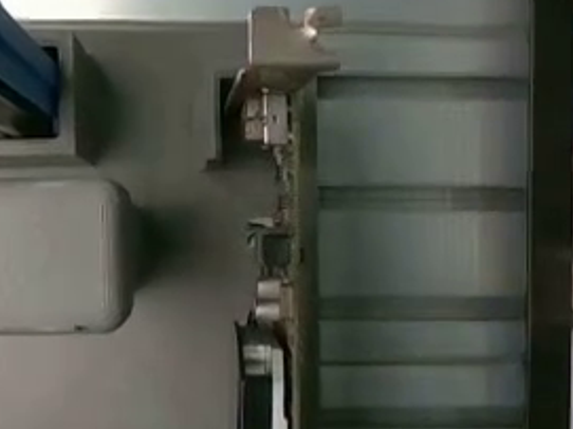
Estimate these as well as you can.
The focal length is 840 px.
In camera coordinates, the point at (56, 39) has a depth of 25 cm.
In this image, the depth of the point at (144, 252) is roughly 29 cm.
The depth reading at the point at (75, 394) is 29 cm.
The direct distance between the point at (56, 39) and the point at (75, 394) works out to 12 cm.
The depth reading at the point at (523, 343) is 31 cm.
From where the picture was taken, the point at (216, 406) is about 29 cm away.
